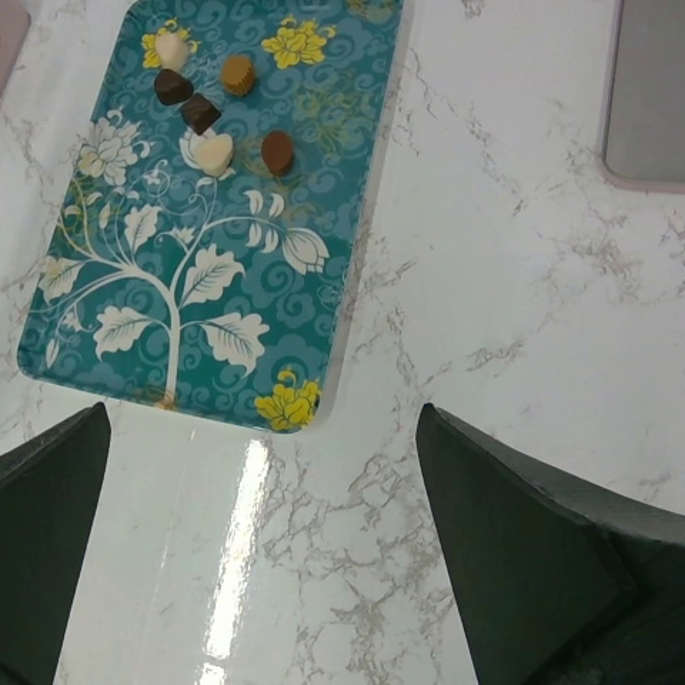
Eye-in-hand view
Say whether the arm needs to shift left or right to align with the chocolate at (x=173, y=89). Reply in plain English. To reach the chocolate at (x=173, y=89), the hand has to go left.
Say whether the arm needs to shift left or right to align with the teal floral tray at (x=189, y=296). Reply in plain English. To reach the teal floral tray at (x=189, y=296), the hand has to go left.
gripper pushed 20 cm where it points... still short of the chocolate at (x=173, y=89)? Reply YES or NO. YES
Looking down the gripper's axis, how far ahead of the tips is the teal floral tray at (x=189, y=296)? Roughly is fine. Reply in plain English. Along where the gripper points, the separation between its tips and the teal floral tray at (x=189, y=296) is 24 cm.
